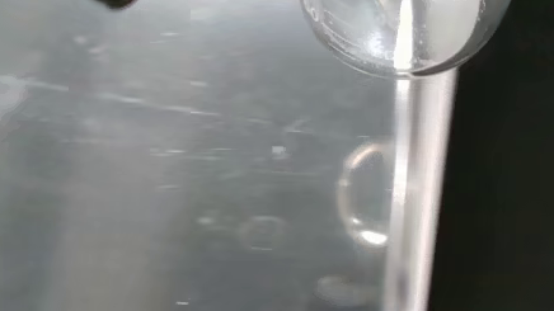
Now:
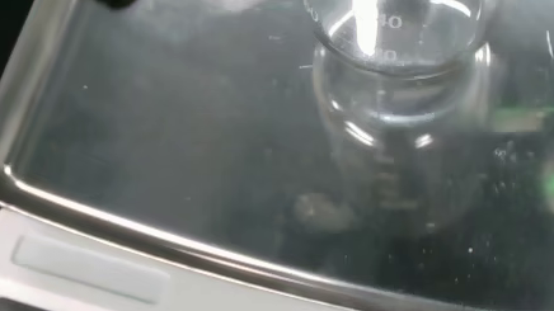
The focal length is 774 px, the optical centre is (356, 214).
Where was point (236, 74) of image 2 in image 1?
out of view
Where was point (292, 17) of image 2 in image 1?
[37, 124]
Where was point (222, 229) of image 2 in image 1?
out of view
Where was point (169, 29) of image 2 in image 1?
out of view
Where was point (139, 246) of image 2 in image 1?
out of view
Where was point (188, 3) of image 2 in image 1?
out of view
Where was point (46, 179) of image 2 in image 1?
out of view
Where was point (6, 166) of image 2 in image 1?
out of view
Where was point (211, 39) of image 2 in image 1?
out of view
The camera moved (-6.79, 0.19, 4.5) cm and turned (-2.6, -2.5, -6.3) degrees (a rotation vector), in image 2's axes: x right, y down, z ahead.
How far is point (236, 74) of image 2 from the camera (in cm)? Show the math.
Match in image 1: out of view, so can't triangulate
Depth ~ 19.6 cm
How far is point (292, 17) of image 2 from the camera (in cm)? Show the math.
Match in image 1: (37, 124)
Lens distortion: small
Corrected for the turn = (37, 124) rotated by (2.6, 2.5, 6.3) degrees = (87, 58)
Disparity in x = 87 - 292 = -205 px
Pixels from centre = 87 - 356 = -269 px
Depth = (focal length * move right - pixels from centre * move ahead) / disparity = (774 * (-6.79) - (-269) * 4.5) / (-205) = (-5255.46 - (-1210.5)) / (-205) = -4044.96 / (-205) = 19.7 cm
